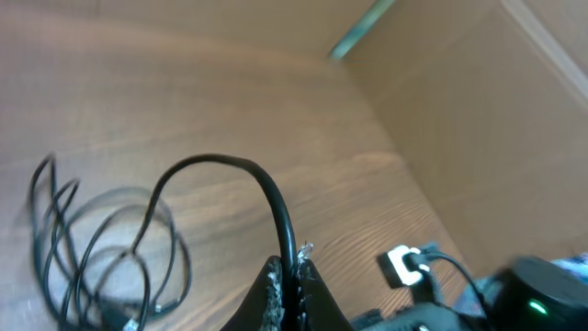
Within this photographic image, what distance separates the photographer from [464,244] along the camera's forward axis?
2.785 feet

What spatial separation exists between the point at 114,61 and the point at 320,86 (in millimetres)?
531

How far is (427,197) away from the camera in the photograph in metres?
0.90

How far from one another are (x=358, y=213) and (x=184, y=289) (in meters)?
0.41

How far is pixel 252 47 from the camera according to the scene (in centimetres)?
77.4

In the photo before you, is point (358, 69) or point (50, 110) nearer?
point (50, 110)

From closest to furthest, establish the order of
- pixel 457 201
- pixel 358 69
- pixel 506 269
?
1. pixel 506 269
2. pixel 457 201
3. pixel 358 69

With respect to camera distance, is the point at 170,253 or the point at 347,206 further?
the point at 347,206

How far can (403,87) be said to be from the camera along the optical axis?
0.91 metres

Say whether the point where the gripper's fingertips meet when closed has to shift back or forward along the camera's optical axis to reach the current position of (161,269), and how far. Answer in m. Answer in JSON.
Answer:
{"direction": "forward", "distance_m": 0.297}

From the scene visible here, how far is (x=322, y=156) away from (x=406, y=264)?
41.6cm

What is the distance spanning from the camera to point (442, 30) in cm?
80.7

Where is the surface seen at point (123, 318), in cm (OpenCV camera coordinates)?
(-19.9, 17.7, 34.4)

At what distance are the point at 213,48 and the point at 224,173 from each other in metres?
0.33

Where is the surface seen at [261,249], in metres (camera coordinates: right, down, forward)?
(-0.056, 0.138, 0.494)

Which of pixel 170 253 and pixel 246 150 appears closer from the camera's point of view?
pixel 170 253

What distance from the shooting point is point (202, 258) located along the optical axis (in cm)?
43.1

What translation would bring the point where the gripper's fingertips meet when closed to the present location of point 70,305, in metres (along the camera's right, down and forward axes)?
(-0.245, 0.119, 0.227)

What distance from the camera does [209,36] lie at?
697 mm

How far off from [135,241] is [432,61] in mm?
843

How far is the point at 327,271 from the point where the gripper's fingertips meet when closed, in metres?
0.48

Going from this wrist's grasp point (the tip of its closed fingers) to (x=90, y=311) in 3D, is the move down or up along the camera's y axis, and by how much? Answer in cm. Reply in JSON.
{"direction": "down", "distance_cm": 12.8}

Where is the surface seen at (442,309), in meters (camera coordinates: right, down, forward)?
(0.125, 0.121, 0.251)

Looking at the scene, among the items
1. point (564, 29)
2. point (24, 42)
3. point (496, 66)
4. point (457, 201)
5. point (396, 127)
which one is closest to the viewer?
point (24, 42)

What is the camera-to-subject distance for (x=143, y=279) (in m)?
0.38

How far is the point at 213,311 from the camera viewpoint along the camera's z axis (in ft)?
1.33

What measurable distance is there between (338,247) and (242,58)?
495 millimetres
